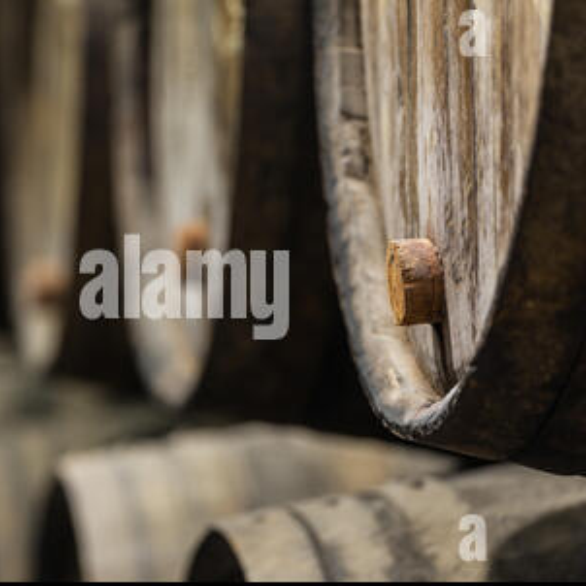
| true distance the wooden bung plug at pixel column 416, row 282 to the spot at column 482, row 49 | 0.17 meters. |
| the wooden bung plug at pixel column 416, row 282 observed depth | 1.10 meters. |
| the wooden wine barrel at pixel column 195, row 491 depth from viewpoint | 1.80 meters. |
